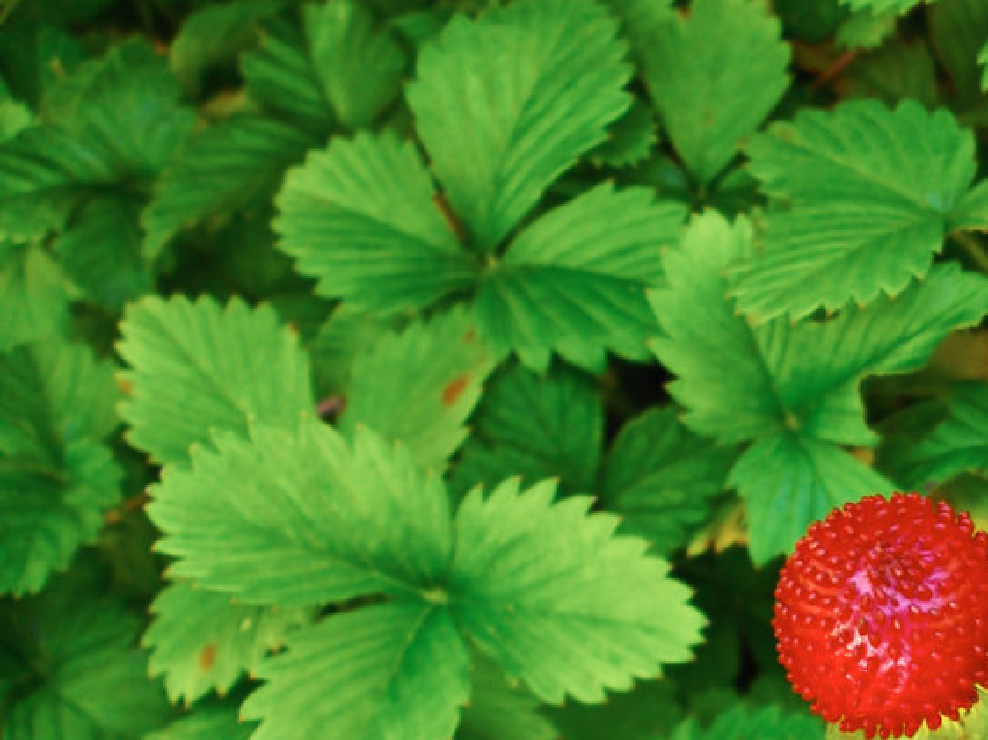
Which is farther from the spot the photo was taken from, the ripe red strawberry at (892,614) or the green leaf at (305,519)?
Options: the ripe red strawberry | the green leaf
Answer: the green leaf
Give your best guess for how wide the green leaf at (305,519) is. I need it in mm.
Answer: 12 millimeters
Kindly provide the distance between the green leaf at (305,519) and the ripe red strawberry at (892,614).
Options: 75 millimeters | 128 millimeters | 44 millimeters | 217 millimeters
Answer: 44 millimeters
